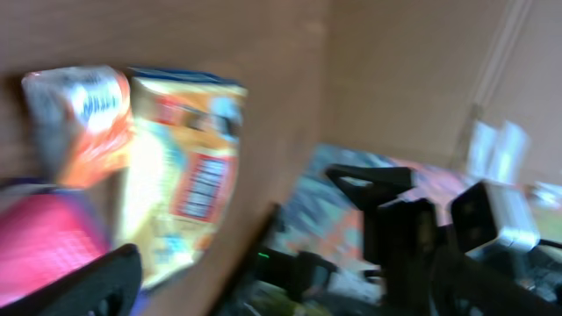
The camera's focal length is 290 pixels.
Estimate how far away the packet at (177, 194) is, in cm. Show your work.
Real size ≈ 19.4 cm
Edge pixels: (170, 275), (190, 72)
Size in the image = √((190 - 170)² + (275 - 72)²) = 204 px
Distance = focal length · real size / size in the image = 290 · 19.4 / 204 = 27.6 cm
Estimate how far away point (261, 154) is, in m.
0.533
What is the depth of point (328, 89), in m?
0.912
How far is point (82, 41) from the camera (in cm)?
19.2
